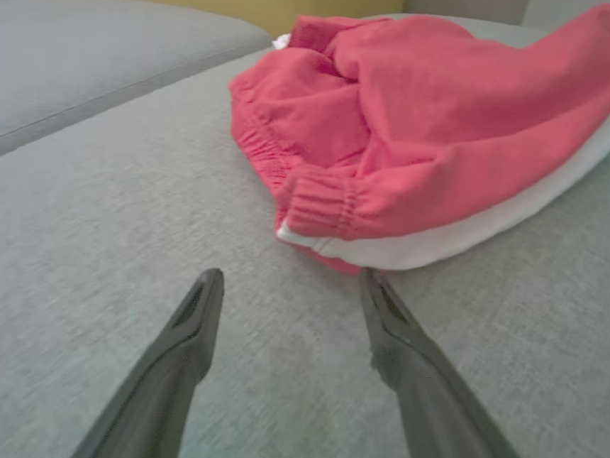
**Depth estimate for point (406,115), please. Give it in centimeters.**
Around 16.6 centimeters.

**Does point (588,85) sit beyond the 10 centimeters mark from the camera? Answer yes or no.**
Yes

**Depth reading at point (355,219) in centimeters?**
Looks like 11.9 centimeters.

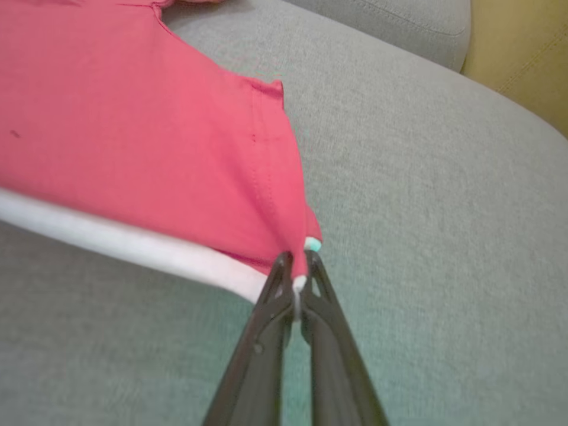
**Depth estimate for point (270,16), please. Give it in centimeters.**
Around 27.5 centimeters.

**Does point (105,385) sit beyond the 18 centimeters mark from the camera? Answer yes or no.**
No

**Depth reading at point (340,45) in centimeters?**
Looks like 28.1 centimeters.

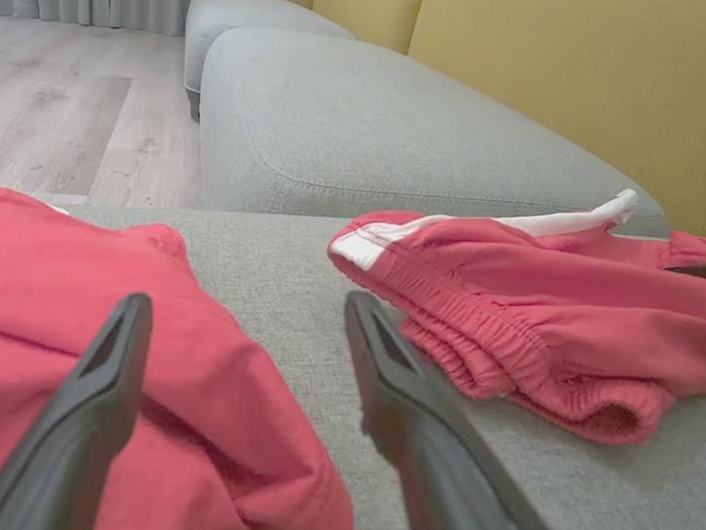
**Depth estimate for point (691,527), please. Give it in centimeters.**
Around 19.0 centimeters.

**Does point (17,259) sit beyond the 5 centimeters mark from the camera? Answer yes or no.**
Yes

**Depth reading at point (189,372) in centimeters?**
Looks like 12.6 centimeters.

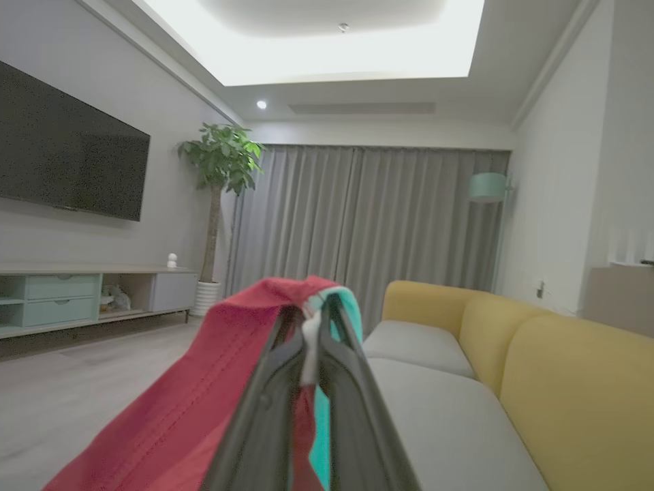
**Depth estimate for point (390,188), please. Give it in centimeters.**
Around 363.1 centimeters.

**Does point (273,71) sit beyond the 200 centimeters mark from the camera? Answer yes or no.**
Yes

**Depth reading at point (242,168) in centimeters?**
Looks like 329.8 centimeters.

